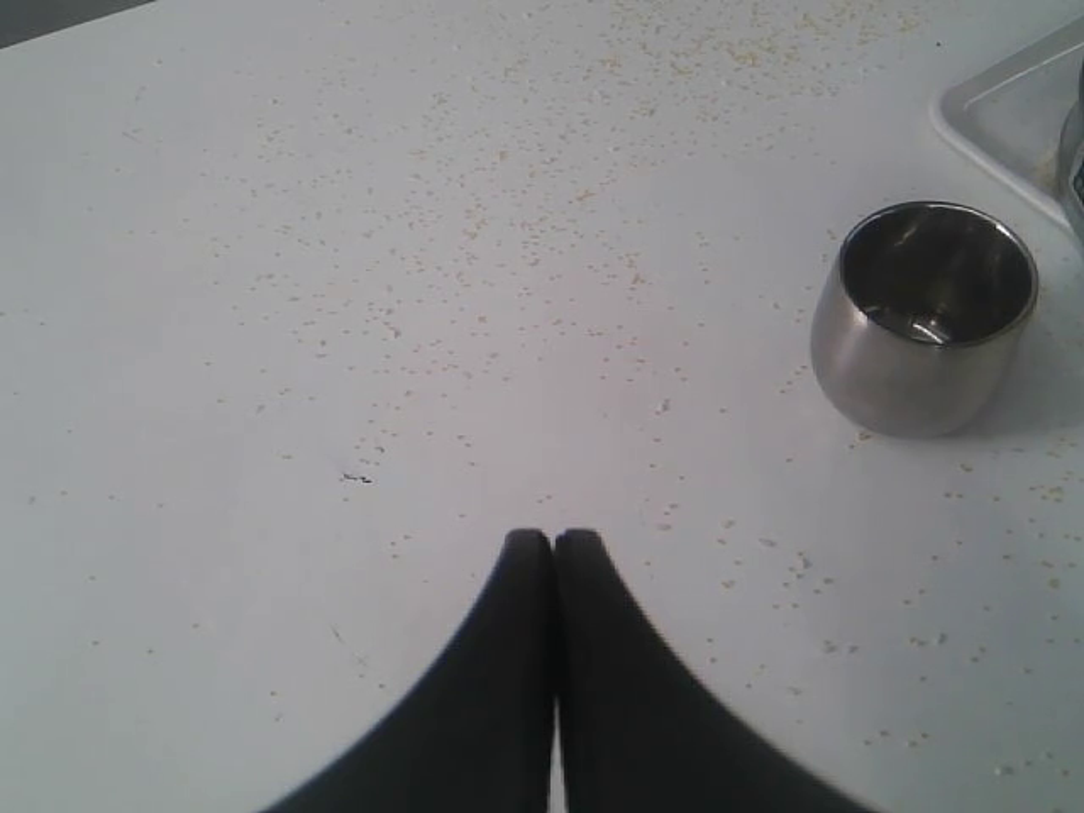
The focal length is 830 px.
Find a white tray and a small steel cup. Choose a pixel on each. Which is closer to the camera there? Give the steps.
White tray: pixel (1003, 117), depth ≈ 43.0 cm
Small steel cup: pixel (927, 300), depth ≈ 34.2 cm
Compare the depths: 34.2 < 43.0
Closer to the camera: small steel cup
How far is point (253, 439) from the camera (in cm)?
39.2
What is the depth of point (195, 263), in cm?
46.0
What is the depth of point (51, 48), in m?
0.596
